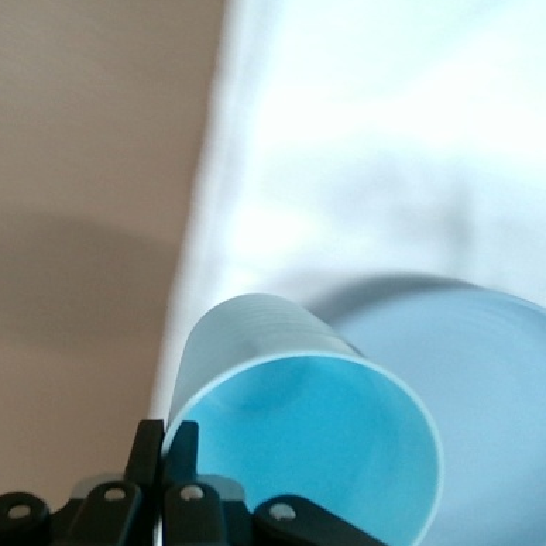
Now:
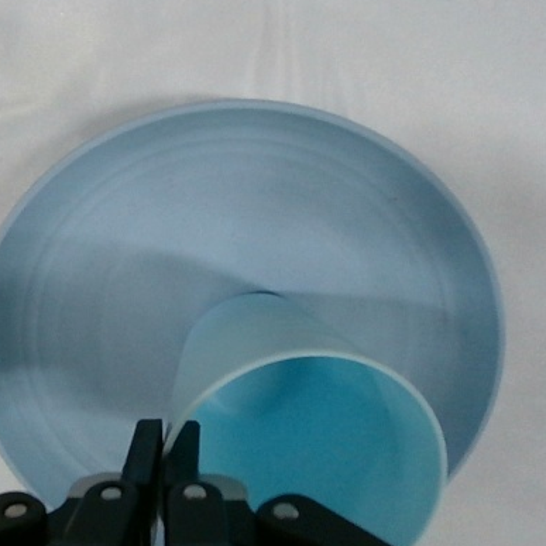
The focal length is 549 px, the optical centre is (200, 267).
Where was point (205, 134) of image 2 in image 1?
[413, 297]
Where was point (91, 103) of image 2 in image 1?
[336, 277]
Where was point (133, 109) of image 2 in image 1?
[363, 280]
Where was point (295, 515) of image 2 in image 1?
on the gripper
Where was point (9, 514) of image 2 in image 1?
on the gripper
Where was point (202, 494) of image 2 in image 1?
on the gripper
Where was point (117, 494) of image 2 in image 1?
on the gripper
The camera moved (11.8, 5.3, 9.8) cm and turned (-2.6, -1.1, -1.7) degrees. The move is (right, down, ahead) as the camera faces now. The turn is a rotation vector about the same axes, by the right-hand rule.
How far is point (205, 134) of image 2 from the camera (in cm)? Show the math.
Same point in image 1: (413, 297)
Lens distortion: small
With the camera's turn undone = (413, 297) rotated by (2.6, 1.1, 1.7) degrees = (424, 279)
Parallax in x = 424 - 205 = 219 px
Pixels from centre = 424 - 200 = 224 px
Depth = (focal length * move right - pixels from centre * move ahead) / parallax = (549 * 11.8 - 224 * 9.8) / 219 = (6478.2 - 2195.2) / 219 = 4283 / 219 = 19.6 cm
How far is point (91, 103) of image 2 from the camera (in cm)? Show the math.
Same point in image 1: (336, 277)
Lens distortion: small
With the camera's turn undone = (336, 277) rotated by (2.6, 1.1, 1.7) degrees = (347, 256)
Parallax in x = 347 - 91 = 256 px
Pixels from centre = 347 - 200 = 147 px
Depth = (focal length * move right - pixels from centre * move ahead) / parallax = (549 * 11.8 - 147 * 9.8) / 256 = (6478.2 - 1440.6) / 256 = 5037.6 / 256 = 19.7 cm
